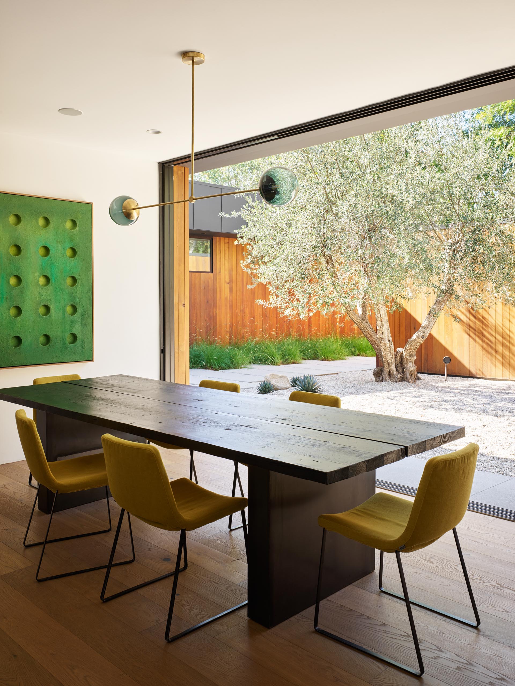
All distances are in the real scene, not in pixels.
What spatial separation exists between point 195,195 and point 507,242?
5.53 metres

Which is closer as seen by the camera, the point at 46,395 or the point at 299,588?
the point at 299,588

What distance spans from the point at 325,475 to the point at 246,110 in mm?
3060

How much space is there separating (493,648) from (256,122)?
3.68 meters

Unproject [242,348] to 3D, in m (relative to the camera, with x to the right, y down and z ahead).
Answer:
(-0.28, 0.10, 10.30)

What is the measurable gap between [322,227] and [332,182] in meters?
0.51

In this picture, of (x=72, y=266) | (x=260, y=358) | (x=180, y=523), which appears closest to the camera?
(x=180, y=523)

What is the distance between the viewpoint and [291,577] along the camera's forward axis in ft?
7.75

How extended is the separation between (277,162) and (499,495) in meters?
5.07

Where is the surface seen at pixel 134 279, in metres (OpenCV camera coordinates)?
(-1.18, -0.61, 5.52)

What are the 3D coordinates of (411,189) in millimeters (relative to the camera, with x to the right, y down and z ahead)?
(1576, -1579, 5914)

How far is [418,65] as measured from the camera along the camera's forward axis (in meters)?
3.24

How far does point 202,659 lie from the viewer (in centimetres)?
207

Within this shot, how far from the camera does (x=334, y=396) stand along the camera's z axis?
3.11 meters

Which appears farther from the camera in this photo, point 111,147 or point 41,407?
point 111,147

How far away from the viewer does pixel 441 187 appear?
5641 mm

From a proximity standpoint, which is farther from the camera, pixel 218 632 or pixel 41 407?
pixel 41 407

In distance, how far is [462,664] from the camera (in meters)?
2.02

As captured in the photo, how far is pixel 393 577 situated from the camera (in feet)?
8.91

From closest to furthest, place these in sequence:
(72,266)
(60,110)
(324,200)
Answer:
(60,110)
(72,266)
(324,200)

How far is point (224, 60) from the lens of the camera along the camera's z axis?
10.5 ft

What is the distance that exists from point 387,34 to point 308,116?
1371 millimetres

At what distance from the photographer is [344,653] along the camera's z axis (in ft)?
6.88
